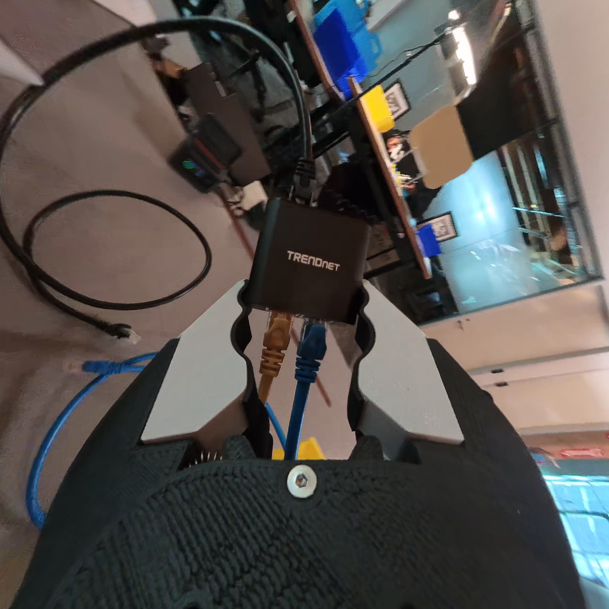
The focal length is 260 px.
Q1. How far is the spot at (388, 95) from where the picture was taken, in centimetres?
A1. It's 209.7 centimetres away.

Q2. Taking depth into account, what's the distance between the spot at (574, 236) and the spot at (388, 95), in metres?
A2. About 2.762 metres, straight-line.

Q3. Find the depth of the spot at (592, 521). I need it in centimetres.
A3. Depth: 349.3 centimetres.

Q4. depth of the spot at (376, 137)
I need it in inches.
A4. Its depth is about 57.2 inches.

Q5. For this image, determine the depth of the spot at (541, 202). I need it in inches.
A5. The depth is 117.3 inches.

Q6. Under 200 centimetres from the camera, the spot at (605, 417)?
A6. no

